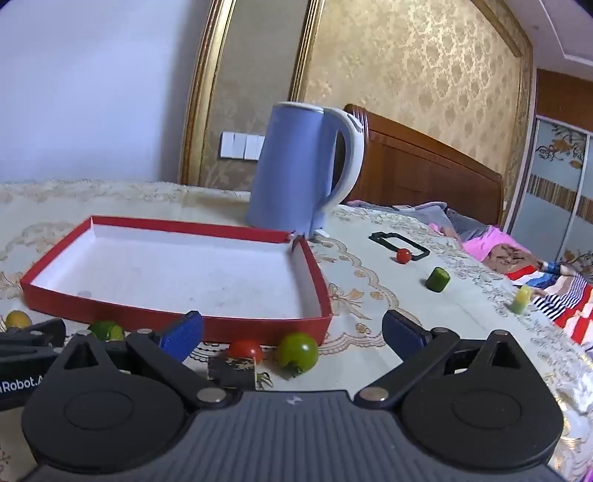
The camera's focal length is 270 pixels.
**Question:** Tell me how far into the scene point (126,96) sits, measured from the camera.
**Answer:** 29.1 inches

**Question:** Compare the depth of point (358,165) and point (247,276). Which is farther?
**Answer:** point (358,165)

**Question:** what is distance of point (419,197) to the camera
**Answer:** 52.0 inches

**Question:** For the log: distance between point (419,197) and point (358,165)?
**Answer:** 42.5 inches

